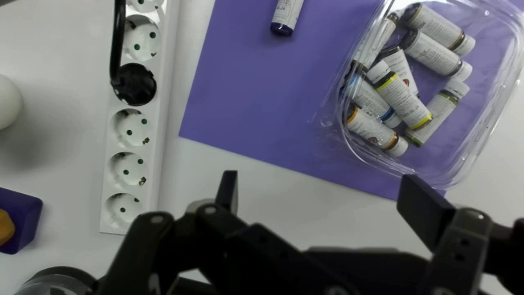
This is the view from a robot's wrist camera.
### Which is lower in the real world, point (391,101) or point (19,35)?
Point (19,35) is lower.

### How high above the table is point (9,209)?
It's 2.4 centimeters up.

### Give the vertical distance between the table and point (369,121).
It's 2.4 centimeters up.

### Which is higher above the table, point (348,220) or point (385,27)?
Point (385,27) is higher.

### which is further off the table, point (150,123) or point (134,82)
It's point (134,82).

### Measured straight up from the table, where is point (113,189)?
It's 3.8 centimeters up.

